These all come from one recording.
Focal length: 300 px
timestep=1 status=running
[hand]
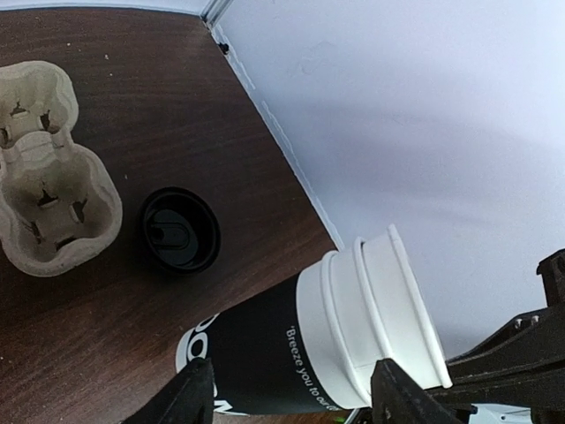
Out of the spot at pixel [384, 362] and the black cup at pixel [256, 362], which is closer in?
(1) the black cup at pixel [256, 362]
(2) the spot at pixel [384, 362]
2
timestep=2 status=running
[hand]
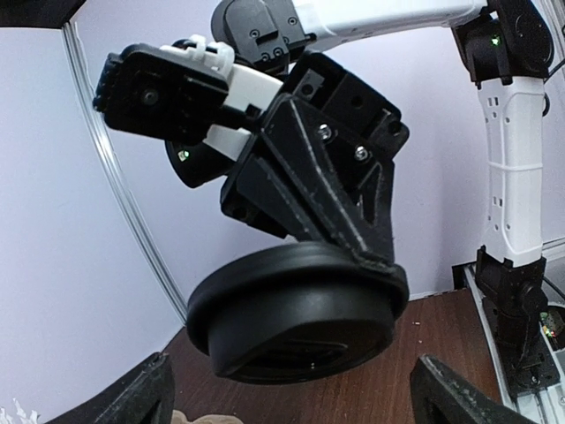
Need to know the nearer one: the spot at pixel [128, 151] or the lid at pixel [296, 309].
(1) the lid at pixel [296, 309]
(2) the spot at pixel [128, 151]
1
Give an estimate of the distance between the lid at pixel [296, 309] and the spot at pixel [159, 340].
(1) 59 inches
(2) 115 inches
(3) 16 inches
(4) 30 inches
4
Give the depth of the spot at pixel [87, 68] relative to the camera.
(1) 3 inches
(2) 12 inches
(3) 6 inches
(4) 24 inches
4
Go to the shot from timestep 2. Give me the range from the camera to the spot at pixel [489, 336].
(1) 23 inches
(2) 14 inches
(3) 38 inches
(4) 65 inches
2
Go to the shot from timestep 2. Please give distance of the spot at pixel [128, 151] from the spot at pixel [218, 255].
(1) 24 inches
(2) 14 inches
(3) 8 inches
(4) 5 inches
2
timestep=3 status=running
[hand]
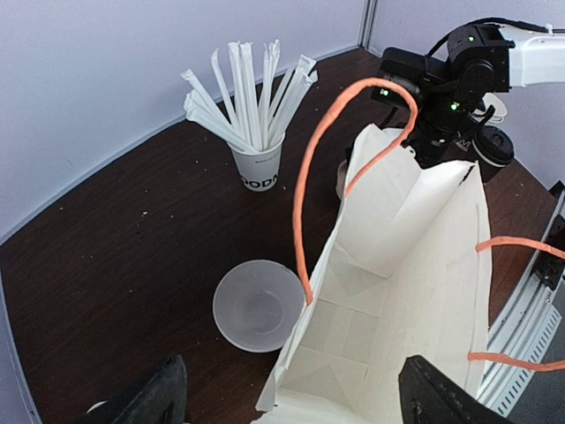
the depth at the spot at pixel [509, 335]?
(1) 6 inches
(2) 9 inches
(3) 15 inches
3
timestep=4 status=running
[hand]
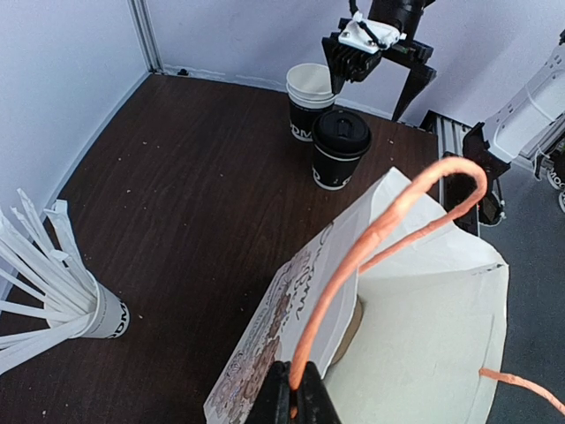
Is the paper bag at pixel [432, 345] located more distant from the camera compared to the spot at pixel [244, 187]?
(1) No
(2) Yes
1
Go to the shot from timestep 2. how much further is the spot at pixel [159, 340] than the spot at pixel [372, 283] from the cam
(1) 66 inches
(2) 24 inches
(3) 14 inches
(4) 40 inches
2
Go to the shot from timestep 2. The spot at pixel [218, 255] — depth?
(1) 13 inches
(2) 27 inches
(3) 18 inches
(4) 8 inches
2
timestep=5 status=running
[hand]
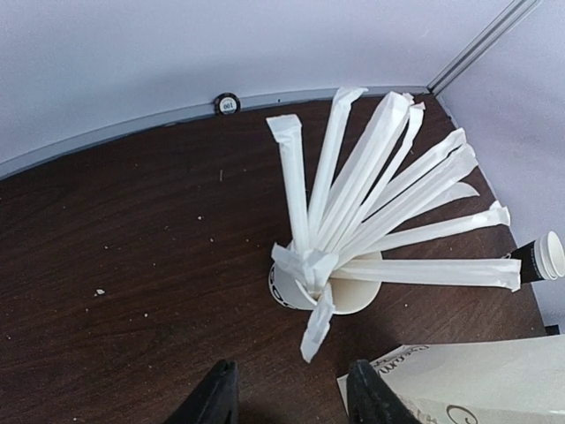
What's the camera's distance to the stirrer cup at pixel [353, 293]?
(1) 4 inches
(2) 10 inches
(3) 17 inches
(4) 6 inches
2
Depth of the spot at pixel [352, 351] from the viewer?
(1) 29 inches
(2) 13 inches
2
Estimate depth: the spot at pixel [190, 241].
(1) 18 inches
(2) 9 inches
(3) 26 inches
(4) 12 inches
4
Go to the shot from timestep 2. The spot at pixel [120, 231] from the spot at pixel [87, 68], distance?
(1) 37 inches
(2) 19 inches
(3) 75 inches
2
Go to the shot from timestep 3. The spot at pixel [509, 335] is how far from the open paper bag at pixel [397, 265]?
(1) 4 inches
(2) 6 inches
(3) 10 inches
3
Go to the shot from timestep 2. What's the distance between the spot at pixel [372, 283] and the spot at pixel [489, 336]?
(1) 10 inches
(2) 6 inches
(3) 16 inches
3
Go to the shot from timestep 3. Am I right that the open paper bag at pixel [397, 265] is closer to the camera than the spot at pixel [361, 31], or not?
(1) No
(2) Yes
2
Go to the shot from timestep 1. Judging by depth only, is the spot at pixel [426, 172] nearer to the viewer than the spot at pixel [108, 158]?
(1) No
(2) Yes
1
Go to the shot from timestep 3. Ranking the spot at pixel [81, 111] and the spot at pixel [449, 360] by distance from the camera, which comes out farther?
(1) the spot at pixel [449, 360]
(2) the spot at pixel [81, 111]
2
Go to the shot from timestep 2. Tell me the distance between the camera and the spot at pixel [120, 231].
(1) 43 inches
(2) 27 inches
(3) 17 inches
2
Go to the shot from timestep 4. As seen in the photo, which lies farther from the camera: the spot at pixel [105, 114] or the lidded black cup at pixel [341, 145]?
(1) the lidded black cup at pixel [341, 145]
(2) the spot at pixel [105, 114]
2
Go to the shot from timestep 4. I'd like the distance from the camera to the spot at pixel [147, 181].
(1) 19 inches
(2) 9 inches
1
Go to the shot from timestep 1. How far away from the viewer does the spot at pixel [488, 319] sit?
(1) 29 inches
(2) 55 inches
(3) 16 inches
3
